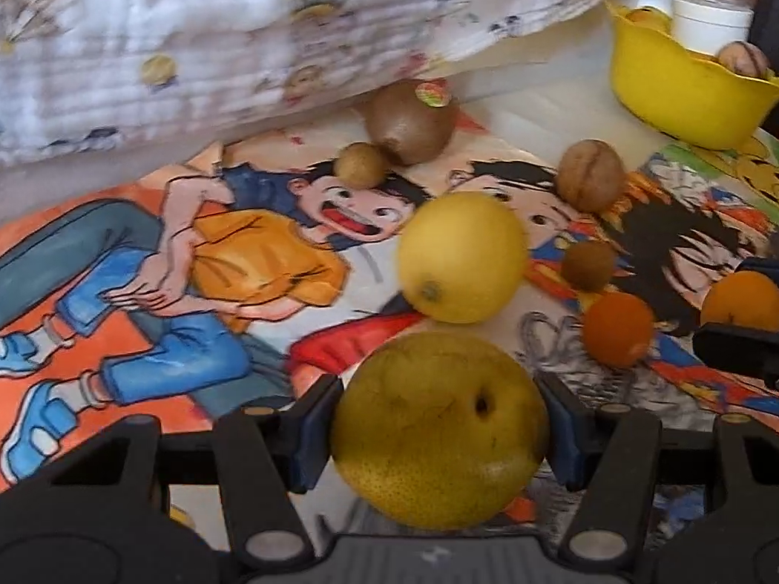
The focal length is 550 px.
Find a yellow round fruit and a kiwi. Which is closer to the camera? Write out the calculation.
Yellow round fruit: at (462, 257), depth ≈ 21.1 cm
Kiwi: at (410, 120), depth ≈ 31.5 cm
Depths: 21.1 < 31.5
Answer: yellow round fruit
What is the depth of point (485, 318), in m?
0.229
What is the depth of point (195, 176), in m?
0.266
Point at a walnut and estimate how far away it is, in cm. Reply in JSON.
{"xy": [744, 58], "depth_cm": 40.4}
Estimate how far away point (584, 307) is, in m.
0.264
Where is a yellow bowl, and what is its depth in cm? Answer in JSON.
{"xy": [692, 94], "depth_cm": 44.7}
